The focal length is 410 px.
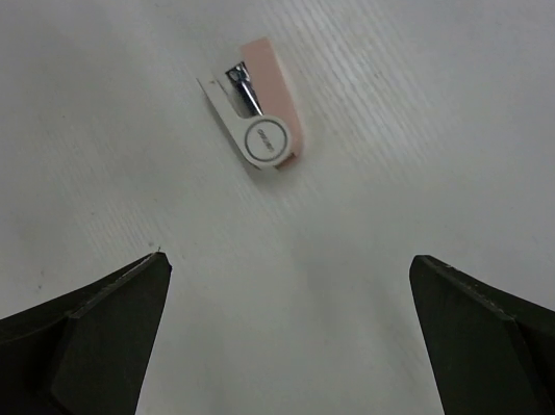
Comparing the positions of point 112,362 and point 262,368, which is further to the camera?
point 262,368

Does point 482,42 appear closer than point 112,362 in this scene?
No

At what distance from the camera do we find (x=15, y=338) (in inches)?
2.91

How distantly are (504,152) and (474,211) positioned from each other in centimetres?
3.4

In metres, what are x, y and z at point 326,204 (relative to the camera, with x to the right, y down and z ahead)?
(0.026, -0.002, 0.220)

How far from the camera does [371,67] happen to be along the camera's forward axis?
0.716 ft

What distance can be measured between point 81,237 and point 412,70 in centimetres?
20.7

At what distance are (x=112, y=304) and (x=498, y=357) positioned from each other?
92 mm

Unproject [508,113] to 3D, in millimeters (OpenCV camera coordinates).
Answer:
(120, -49, 208)

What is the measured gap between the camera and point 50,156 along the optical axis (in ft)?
0.79

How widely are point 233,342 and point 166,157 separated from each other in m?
0.11

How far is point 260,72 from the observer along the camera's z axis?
0.20 metres

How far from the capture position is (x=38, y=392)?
7.6 cm

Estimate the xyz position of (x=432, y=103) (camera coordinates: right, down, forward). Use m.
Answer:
(0.082, -0.055, 0.214)

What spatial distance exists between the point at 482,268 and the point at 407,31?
0.13 m

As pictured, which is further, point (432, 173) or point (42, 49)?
point (42, 49)

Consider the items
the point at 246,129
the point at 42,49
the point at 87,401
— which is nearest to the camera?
the point at 87,401

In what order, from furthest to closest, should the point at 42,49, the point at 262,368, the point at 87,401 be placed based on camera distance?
the point at 42,49 > the point at 262,368 > the point at 87,401

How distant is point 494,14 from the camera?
0.690 feet

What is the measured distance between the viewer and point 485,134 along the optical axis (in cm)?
21.0

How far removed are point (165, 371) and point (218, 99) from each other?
0.15 meters

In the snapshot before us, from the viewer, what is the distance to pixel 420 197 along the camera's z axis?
0.700 feet

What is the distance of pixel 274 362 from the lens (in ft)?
0.73
